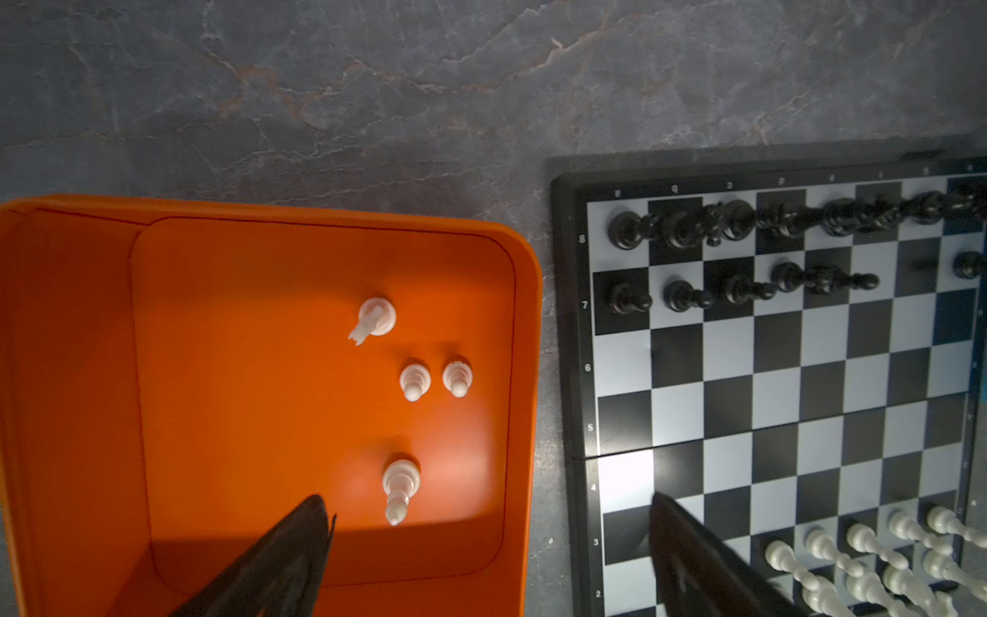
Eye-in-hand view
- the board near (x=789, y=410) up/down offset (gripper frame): 5.2 cm down
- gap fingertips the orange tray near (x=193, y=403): 16.6 cm
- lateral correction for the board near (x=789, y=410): 18.0 cm right
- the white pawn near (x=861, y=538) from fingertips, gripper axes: 23.7 cm right, 12.8 cm down, 7.1 cm forward
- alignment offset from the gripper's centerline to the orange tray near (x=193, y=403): 14.6 cm left, 2.6 cm down
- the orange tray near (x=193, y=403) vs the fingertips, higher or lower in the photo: higher
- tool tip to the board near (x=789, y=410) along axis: 9.6 cm
